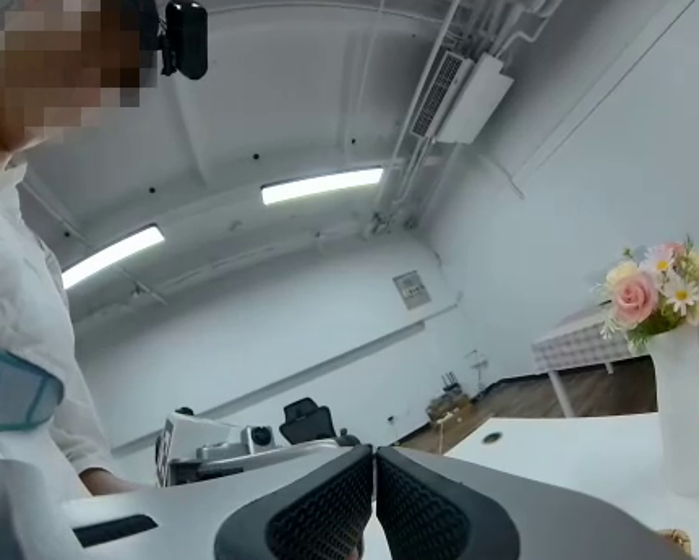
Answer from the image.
1. In three-dimensional space, how far apart are the surface at [584, 164] and the surface at [351, 265]? Report lengths in cm.
291
2. Depth to the surface at [443, 262], please. Report lengths in cm.
365
3. I need to know: is the surface at [321, 422] nearer the camera than the surface at [351, 265] is? Reply YES or NO.
YES
